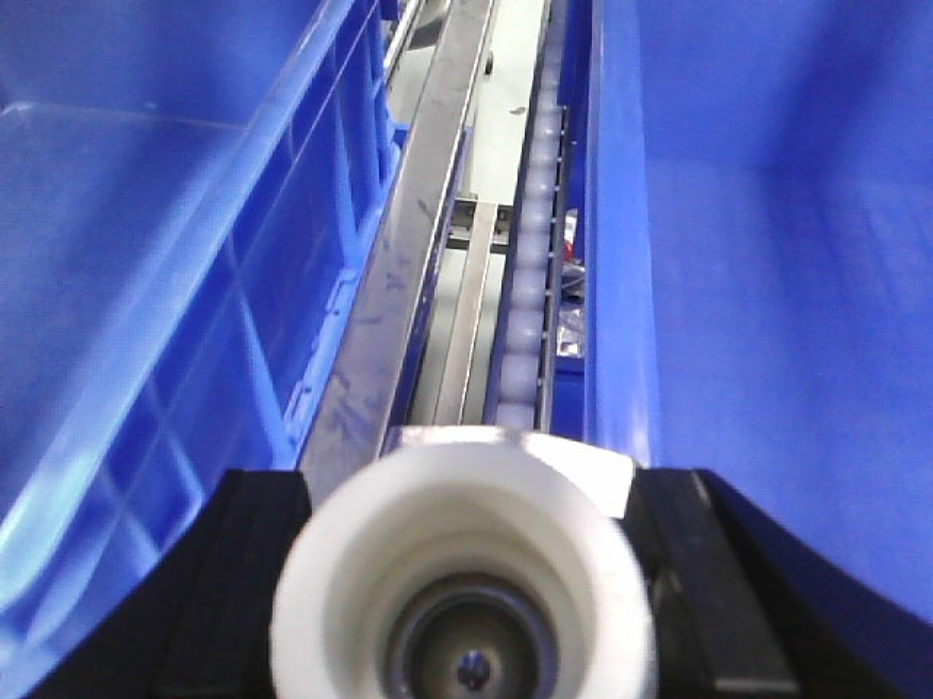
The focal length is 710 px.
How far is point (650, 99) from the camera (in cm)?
47.6
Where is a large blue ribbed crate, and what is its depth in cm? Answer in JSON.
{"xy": [752, 190], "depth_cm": 50.2}
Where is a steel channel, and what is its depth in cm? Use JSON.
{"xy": [373, 363], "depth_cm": 36.1}
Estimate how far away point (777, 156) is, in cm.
50.2
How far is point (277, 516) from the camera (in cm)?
9.4
